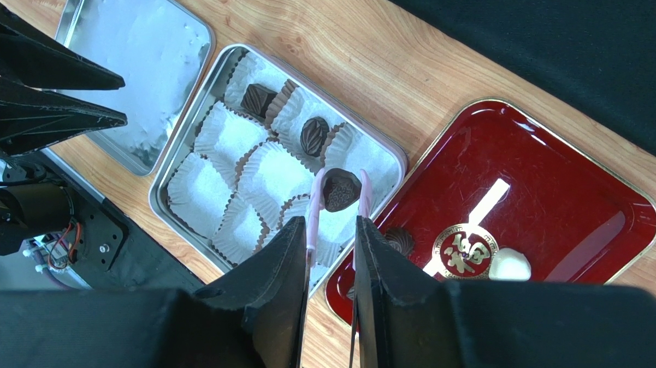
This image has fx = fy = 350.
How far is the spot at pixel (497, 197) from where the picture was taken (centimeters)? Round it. 29 centimeters
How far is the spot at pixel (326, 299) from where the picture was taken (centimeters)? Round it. 33 centimeters
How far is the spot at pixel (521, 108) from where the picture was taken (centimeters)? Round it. 26 centimeters
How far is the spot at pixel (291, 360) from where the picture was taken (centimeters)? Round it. 10 centimeters
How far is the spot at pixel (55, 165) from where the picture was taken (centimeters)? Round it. 44 centimeters
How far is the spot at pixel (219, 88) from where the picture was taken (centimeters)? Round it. 32 centimeters
